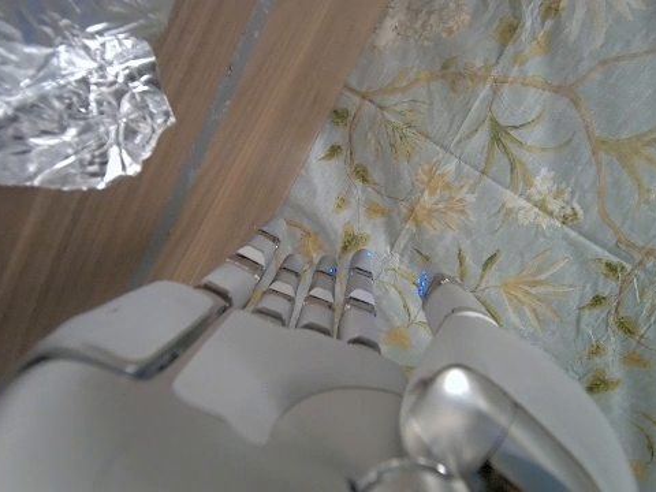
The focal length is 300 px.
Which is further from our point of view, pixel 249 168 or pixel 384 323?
pixel 384 323

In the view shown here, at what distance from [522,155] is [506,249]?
0.386 feet

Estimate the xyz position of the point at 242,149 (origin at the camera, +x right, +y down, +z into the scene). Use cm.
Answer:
(-7.3, -7.7, 26.8)

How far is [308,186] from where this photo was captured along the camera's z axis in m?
0.456

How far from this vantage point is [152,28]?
5.54 inches

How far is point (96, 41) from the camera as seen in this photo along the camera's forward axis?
121 mm

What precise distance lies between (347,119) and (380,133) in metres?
0.051

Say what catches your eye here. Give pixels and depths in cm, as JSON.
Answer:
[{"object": "floral backdrop", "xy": [552, 163], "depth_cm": 39.0}]

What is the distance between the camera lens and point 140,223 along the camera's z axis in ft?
0.647

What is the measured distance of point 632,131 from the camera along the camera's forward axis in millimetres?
364

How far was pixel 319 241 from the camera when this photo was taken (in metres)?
0.462

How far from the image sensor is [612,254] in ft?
1.287

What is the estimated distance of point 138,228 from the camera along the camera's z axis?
19.9 centimetres

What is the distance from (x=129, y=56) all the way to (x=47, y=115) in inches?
1.63

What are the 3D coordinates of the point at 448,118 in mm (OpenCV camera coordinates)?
(164, -159, 409)

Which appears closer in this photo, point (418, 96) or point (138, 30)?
point (138, 30)

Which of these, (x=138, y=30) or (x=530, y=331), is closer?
(x=138, y=30)

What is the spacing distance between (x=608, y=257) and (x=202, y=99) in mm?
508
